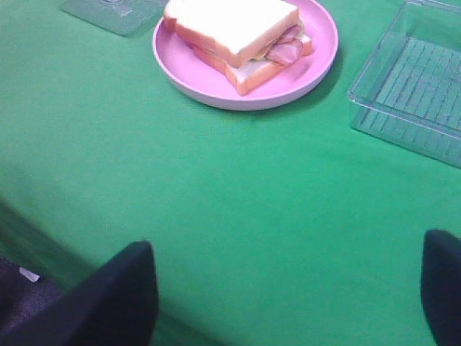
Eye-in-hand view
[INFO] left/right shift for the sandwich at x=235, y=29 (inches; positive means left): +1.6
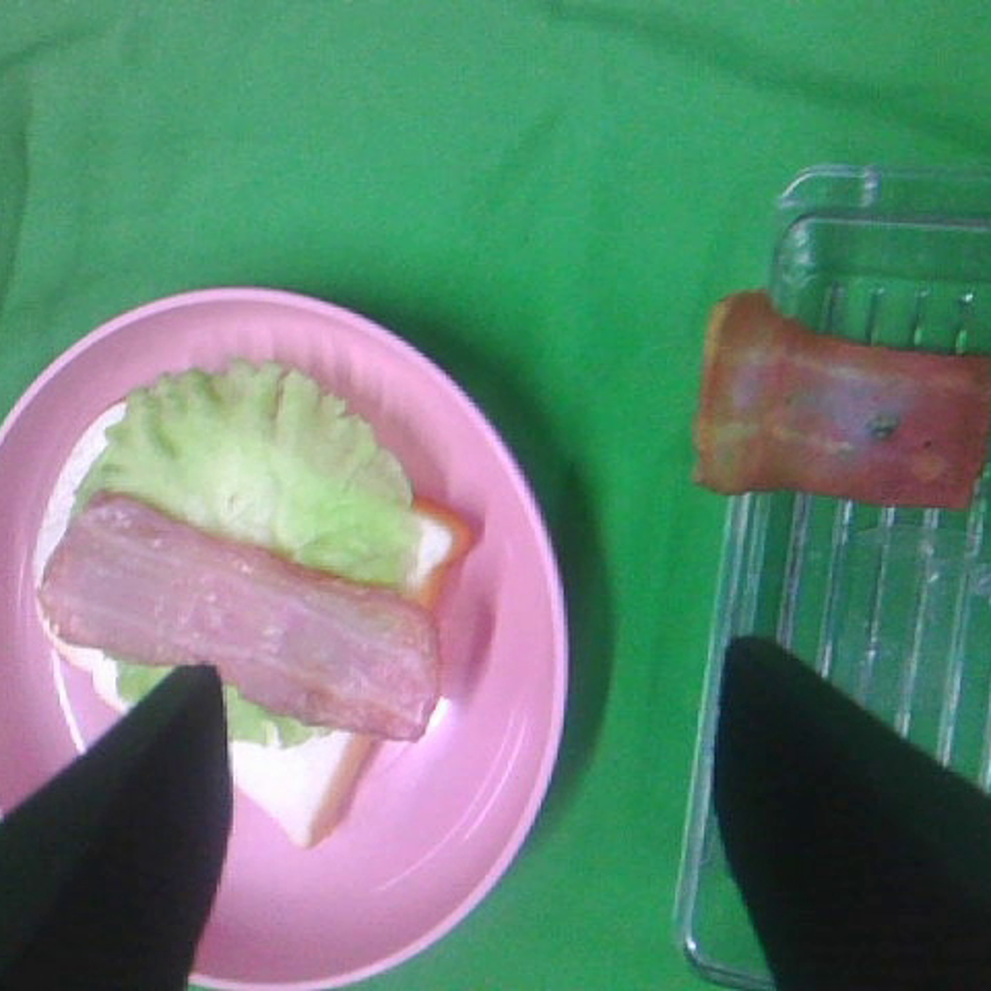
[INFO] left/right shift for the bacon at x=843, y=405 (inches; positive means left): -4.4
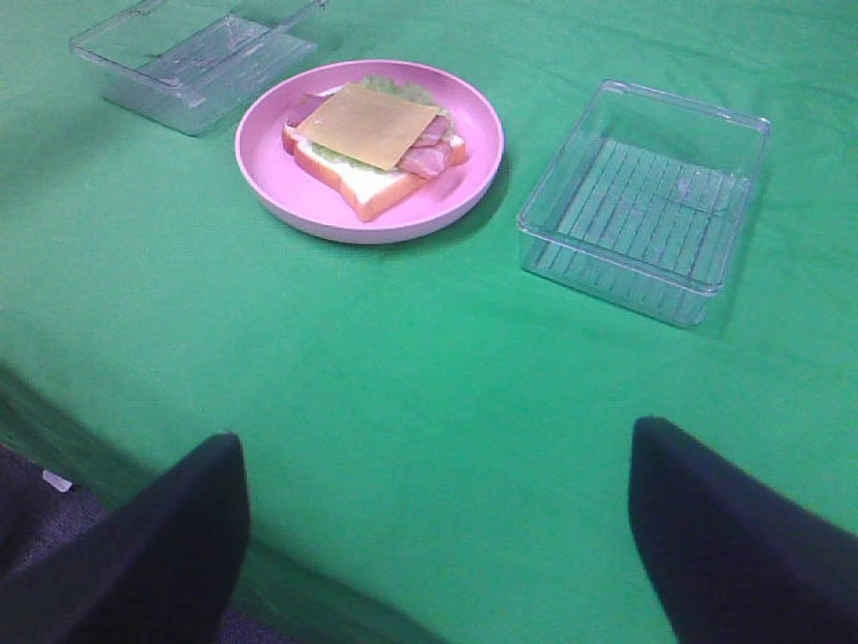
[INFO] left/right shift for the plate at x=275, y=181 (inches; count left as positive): +4.3
